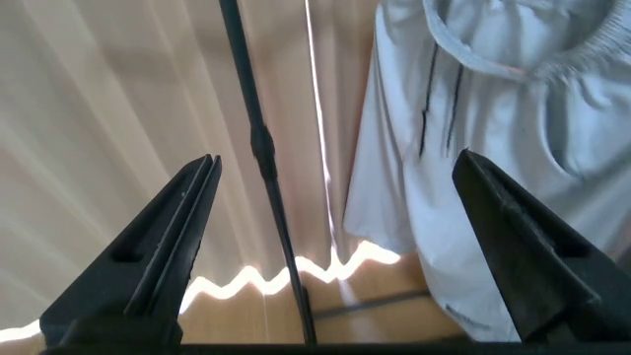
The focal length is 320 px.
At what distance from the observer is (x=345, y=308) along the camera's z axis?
1.032m

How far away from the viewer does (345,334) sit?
3.215 feet
